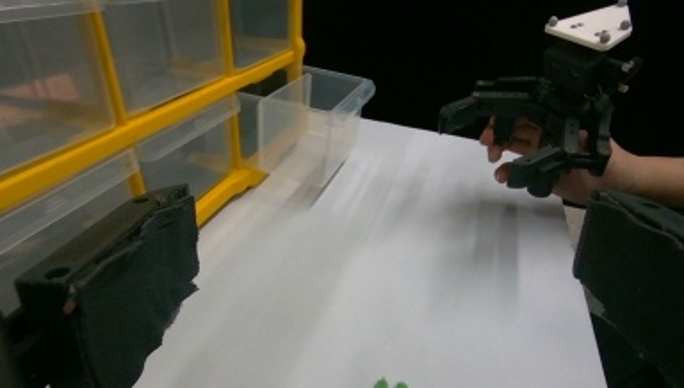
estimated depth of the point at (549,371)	10 inches.
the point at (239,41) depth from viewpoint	14 inches.
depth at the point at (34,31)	8 inches.
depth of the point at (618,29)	11 inches.
